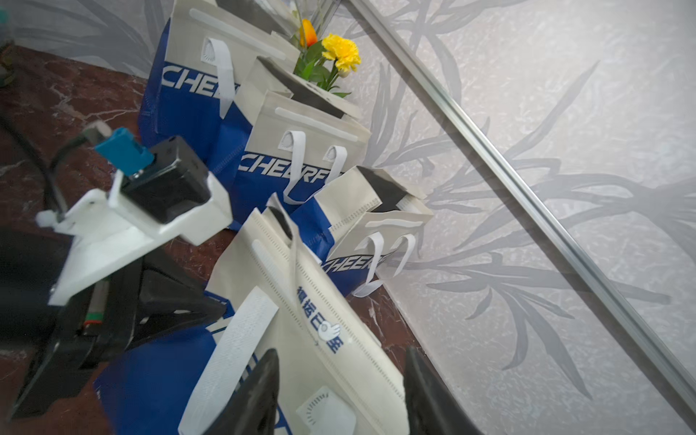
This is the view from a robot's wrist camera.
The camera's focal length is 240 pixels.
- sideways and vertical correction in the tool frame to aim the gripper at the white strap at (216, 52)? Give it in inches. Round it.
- Left: 7 inches; up: 5 inches
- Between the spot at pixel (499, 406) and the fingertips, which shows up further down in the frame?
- The spot at pixel (499, 406)
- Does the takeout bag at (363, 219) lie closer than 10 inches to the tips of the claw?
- Yes
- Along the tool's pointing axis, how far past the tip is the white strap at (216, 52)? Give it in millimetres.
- 347 millimetres
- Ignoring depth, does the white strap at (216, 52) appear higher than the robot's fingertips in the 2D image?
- Yes
